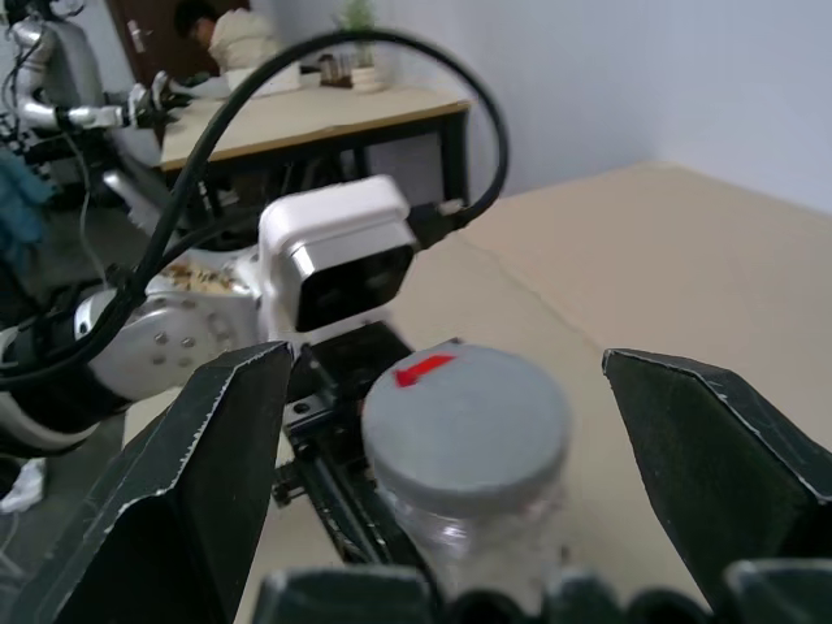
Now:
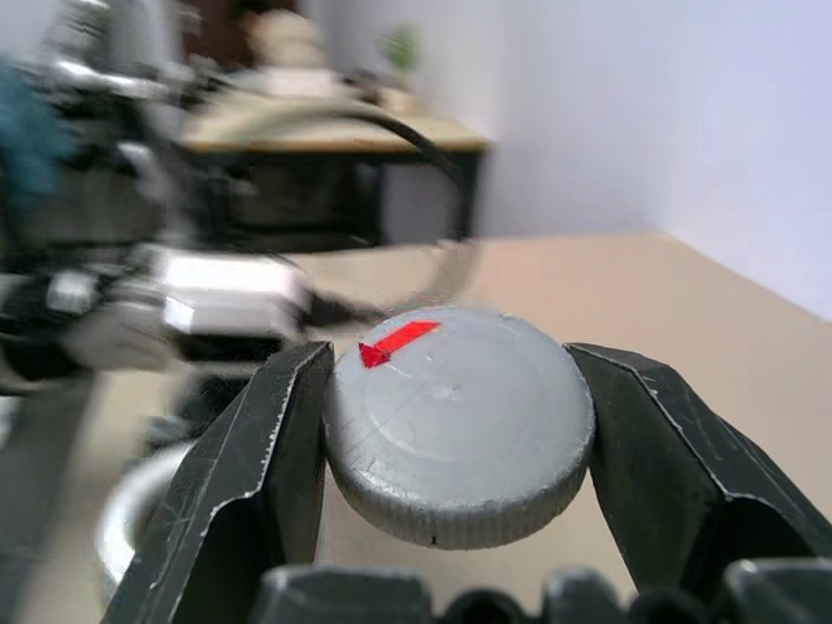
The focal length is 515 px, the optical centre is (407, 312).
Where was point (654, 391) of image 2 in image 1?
on the gripper
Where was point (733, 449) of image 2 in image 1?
on the gripper
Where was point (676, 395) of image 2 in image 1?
on the gripper
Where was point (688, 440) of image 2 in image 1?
on the gripper
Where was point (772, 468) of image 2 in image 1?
on the gripper
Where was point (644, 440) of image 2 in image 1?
on the gripper
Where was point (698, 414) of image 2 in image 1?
on the gripper
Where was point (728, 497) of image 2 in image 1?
on the gripper
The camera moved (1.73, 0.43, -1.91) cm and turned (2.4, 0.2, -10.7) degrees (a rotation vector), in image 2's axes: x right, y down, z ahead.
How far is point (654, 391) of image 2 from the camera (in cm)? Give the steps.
Same point in image 1: it moves with the camera, so can't triangulate
Depth: about 7.2 cm
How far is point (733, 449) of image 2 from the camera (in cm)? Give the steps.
Same point in image 1: it moves with the camera, so can't triangulate
Depth: about 6.3 cm
